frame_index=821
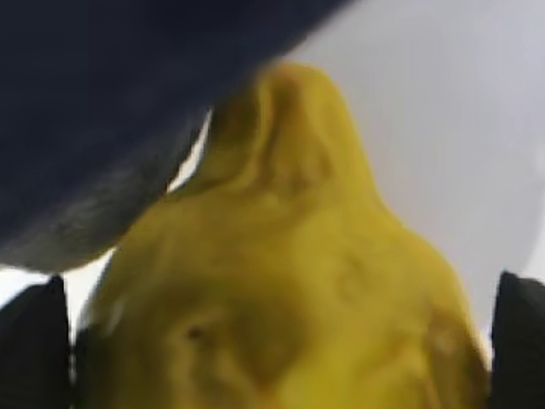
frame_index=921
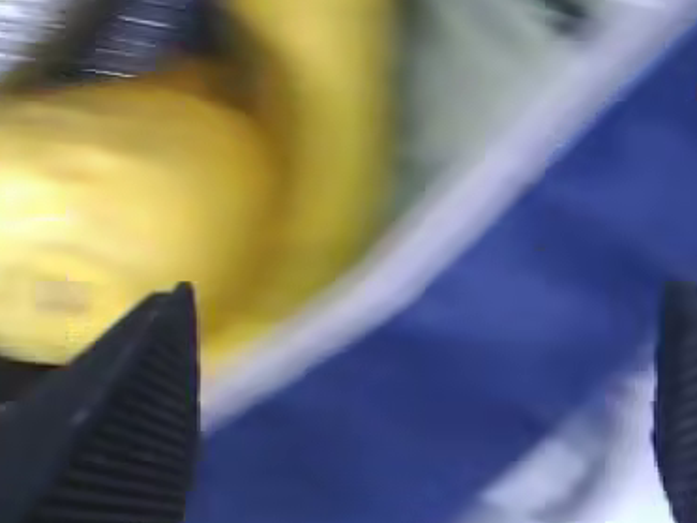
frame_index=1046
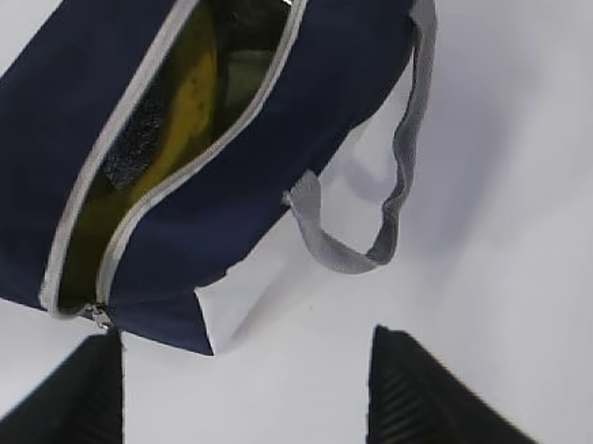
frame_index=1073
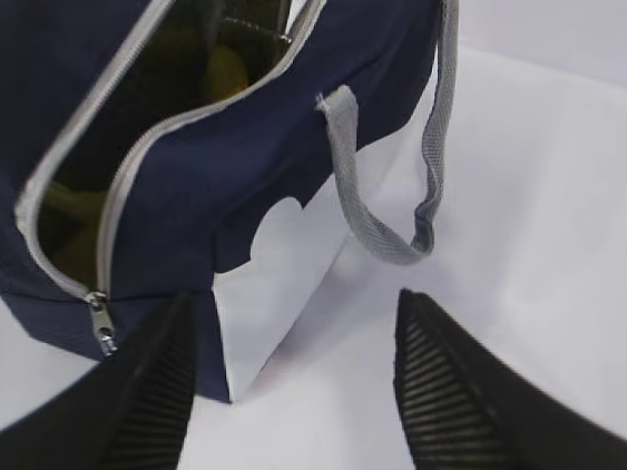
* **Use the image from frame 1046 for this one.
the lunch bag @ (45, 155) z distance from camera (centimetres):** 28.4
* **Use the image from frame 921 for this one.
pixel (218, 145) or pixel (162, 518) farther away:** pixel (218, 145)
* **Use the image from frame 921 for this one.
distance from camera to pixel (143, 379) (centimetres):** 10.4
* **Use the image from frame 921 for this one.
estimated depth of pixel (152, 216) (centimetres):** 21.3
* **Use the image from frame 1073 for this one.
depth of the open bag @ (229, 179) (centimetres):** 21.6
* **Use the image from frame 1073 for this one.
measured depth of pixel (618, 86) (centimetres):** 54.3
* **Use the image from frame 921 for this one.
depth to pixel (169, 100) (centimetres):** 21.9
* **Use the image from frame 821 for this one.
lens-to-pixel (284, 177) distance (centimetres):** 12.7
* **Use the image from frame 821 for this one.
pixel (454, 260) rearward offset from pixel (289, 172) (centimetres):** 4.1
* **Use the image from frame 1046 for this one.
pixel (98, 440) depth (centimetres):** 9.9
